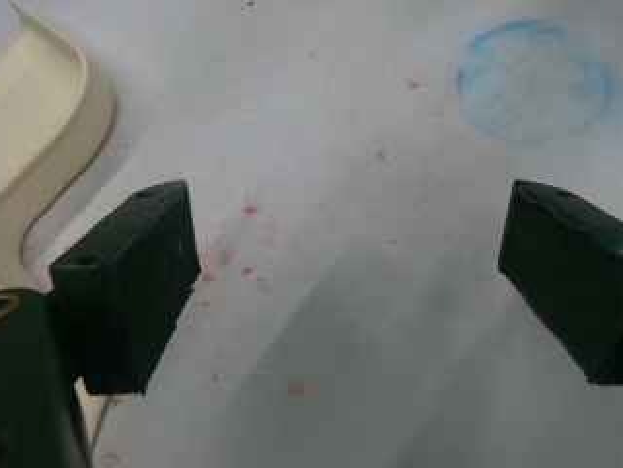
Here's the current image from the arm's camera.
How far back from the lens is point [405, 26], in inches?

Point [405, 26] is at a depth of 6.0 inches.

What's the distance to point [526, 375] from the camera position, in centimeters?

The camera sees point [526, 375] at a depth of 10.2 centimeters.

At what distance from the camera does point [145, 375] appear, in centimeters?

From where the picture was taken, point [145, 375] is about 8.0 centimeters away.

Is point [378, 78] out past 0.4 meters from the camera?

no

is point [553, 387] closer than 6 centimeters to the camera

no

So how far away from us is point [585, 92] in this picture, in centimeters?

The estimated depth of point [585, 92] from the camera is 12.5 centimeters.

